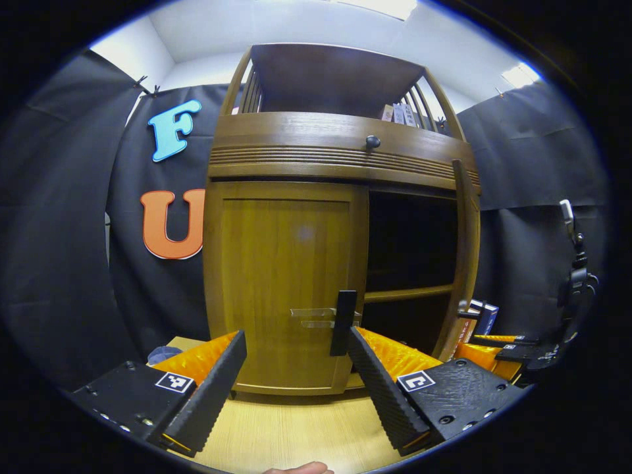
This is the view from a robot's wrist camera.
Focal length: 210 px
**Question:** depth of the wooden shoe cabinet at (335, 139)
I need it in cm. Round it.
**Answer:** The wooden shoe cabinet at (335, 139) sits about 31 cm away.

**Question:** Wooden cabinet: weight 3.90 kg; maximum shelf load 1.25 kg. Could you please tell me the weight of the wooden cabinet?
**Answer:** 3.90 kg

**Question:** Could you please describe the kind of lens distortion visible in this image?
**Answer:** The image has strong fisheye distortion, with curved lines and dark, rounded edges.

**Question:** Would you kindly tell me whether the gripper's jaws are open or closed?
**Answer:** Open

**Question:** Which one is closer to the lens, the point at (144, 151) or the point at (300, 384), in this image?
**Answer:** That's the point at (300, 384).

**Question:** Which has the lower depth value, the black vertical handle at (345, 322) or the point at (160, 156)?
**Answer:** The black vertical handle at (345, 322) is nearer the lens.

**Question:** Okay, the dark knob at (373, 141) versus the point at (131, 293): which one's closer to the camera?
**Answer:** The dark knob at (373, 141) is closer to the camera.

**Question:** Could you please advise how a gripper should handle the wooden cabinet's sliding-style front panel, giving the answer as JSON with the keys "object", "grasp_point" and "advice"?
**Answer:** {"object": "wooden cabinet front panel", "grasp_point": "black vertical handle", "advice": "Grip the handle gently, move the panel slowly along its natural direction, and stop if it resists."}

